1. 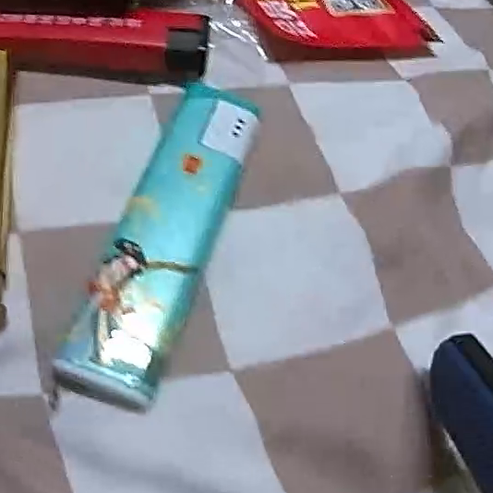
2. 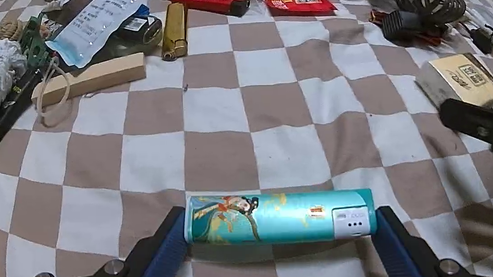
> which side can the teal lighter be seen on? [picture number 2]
right
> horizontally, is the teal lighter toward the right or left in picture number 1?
left
